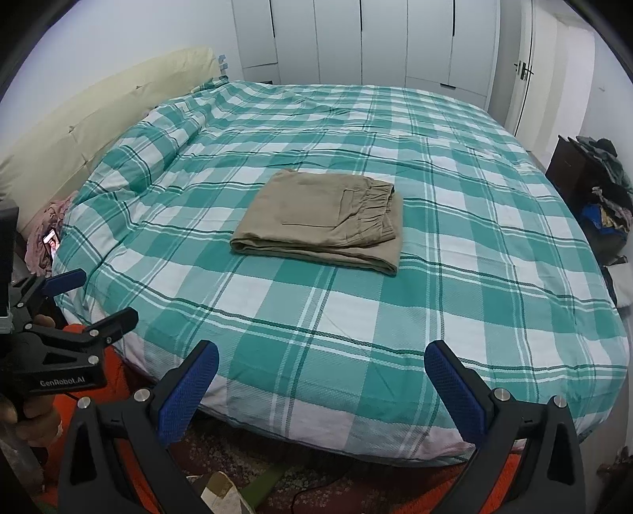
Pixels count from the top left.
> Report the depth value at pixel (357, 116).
32.5 inches.
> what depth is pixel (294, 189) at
19.6 inches.
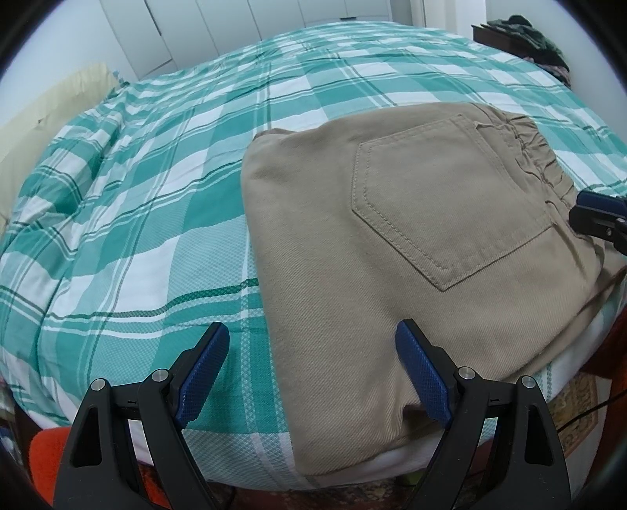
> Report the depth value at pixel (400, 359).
3.8 inches.
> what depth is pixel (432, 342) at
3.8 inches.
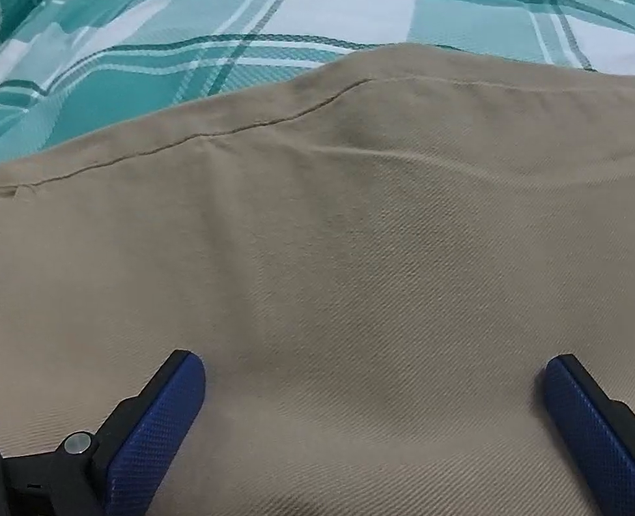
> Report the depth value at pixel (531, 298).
3.8 inches.
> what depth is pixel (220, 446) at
3.4 inches.
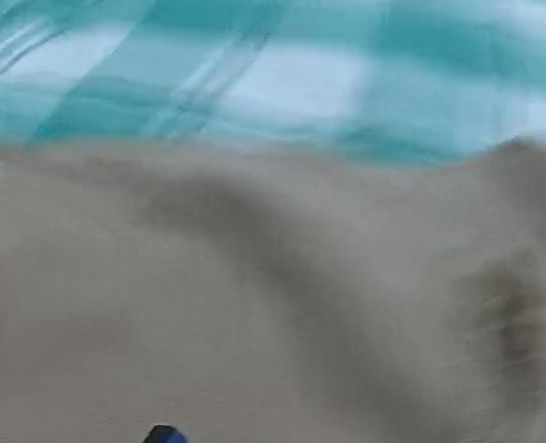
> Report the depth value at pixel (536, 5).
15.2 inches.
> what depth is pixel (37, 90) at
12.1 inches.
